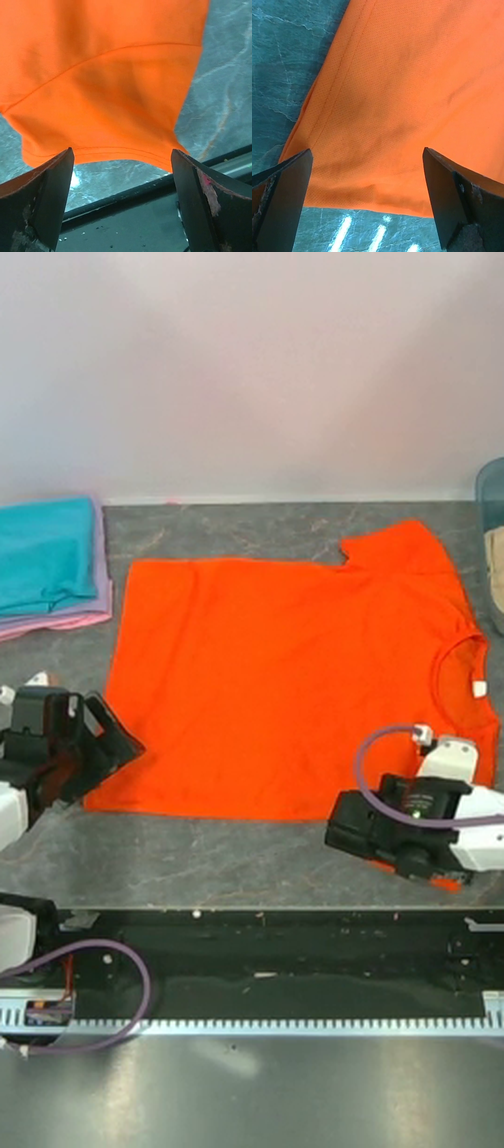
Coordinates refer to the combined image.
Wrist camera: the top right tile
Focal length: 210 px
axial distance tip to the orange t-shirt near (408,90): 0.06 metres
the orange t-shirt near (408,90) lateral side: right
